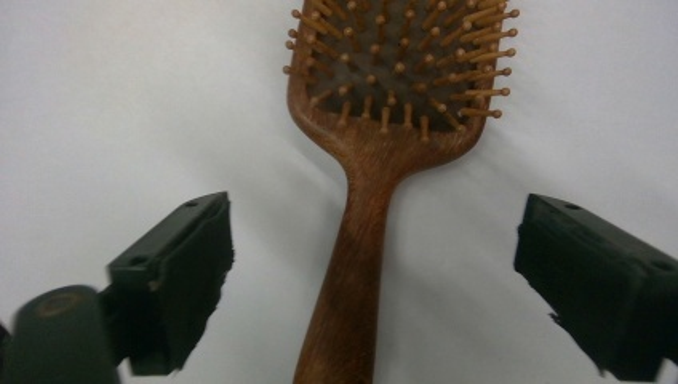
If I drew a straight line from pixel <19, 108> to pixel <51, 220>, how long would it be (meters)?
0.052 meters or so.

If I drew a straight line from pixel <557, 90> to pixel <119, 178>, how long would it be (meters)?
0.197 meters or so.

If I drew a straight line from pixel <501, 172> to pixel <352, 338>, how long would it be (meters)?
0.093 meters or so.

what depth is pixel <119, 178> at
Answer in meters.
0.150 meters or so.

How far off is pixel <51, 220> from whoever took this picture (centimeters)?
I'd estimate 14.9 centimeters.

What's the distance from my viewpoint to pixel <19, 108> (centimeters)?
15.3 centimeters.

